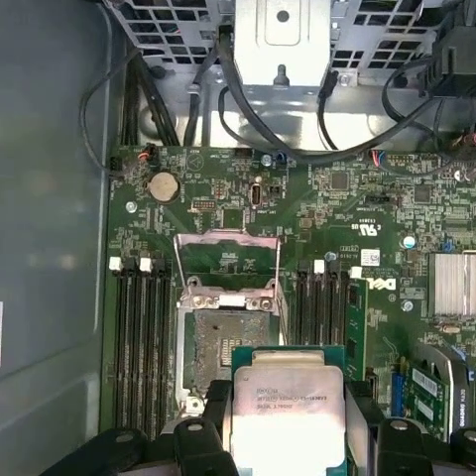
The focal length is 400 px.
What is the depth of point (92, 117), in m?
0.254
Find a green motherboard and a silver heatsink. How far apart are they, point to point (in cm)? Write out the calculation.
Green motherboard: pixel (363, 232), depth: about 27.4 cm
Silver heatsink: pixel (464, 287), depth: about 26.2 cm
Gap in the image plane: about 7.5 cm
Depth gap = 27.4 - 26.2 = 1.2 cm
Distance = sqrt(gap in the image plane^2 + depth gap^2) = sqrt(7.5^2 + 1.2^2) = 7.6 cm
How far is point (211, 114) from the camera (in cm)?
29.4
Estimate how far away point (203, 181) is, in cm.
27.8
